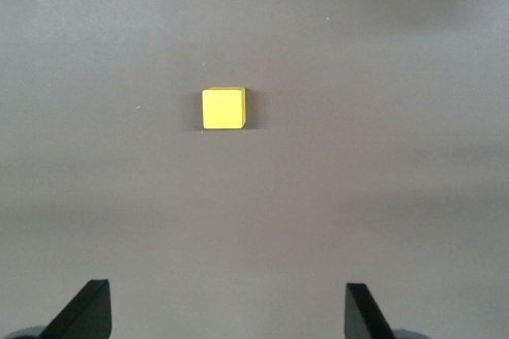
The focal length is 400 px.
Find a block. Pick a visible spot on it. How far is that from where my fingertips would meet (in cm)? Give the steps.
Where the fingertips would meet: at (231, 292), depth: about 16.4 cm
Block: at (223, 109), depth: about 50.5 cm
Ahead = object depth - fingertip depth = 50.5 - 16.4 = 34.1 cm
Right of the fingertips: about -3.2 cm
Down from the fingertips: about -10.8 cm
Total distance = sqrt(ahead^2 + right^2 + down^2) = sqrt(34.1^2 + (-3.2)^2 + (-10.8)^2) = 35.9 cm
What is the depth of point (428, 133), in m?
0.542
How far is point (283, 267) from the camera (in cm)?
60.1
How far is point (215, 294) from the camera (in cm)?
62.0
